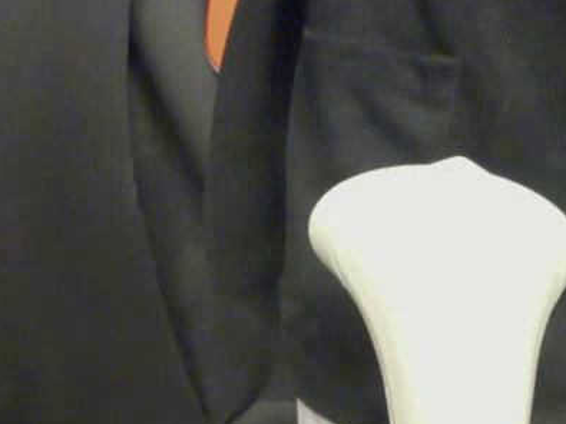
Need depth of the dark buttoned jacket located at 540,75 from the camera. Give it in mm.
Estimated at 157 mm.

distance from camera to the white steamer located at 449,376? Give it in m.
I'd say 0.106 m.

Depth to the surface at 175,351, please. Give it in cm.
It's 101.3 cm away.

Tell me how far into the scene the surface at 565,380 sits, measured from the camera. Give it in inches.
Somewhere near 7.1 in.

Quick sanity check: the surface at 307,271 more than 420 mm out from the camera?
no

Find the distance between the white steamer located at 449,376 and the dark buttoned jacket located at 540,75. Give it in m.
Best guess: 0.138 m.

